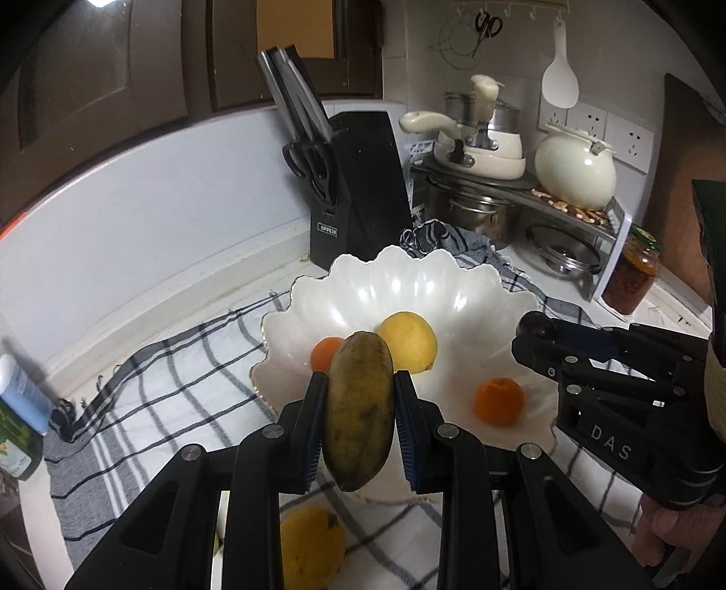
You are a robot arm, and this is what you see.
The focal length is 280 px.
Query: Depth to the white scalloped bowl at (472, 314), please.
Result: About 12 in
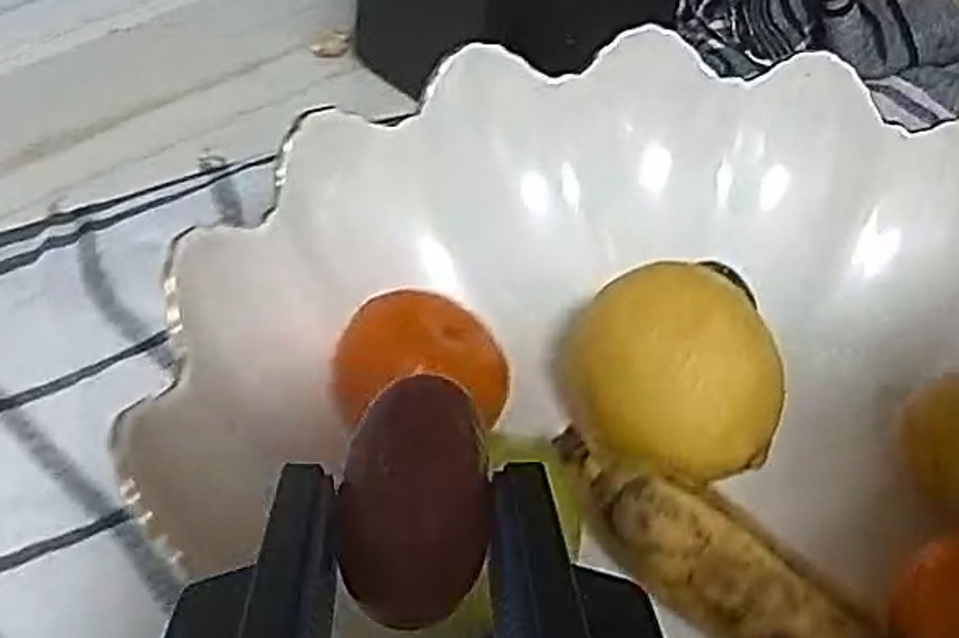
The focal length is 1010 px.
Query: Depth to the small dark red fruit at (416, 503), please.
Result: About 4 in
